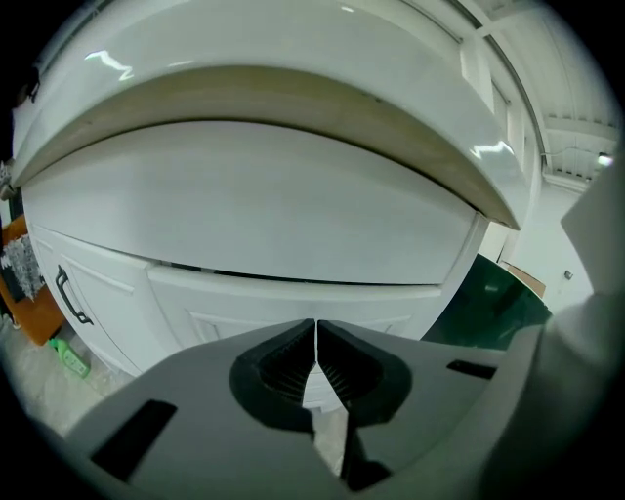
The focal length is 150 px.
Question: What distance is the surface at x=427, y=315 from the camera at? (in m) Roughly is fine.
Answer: 0.16m

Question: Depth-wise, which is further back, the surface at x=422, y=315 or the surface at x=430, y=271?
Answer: the surface at x=422, y=315

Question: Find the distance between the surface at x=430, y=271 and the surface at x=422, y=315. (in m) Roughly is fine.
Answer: 0.07m

